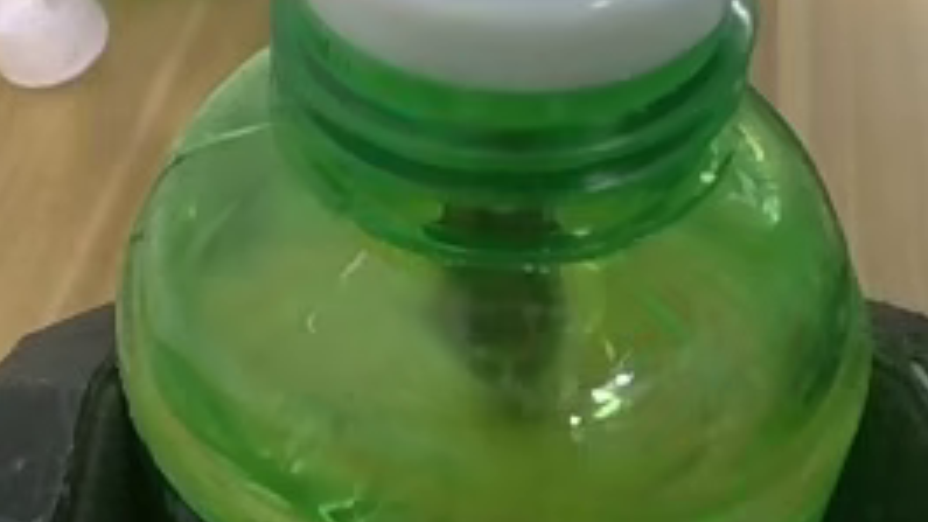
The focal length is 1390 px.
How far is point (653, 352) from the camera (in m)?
0.067
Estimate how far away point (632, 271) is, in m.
0.067
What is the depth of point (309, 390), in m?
0.068
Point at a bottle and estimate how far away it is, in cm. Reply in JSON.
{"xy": [499, 317], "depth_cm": 6.6}
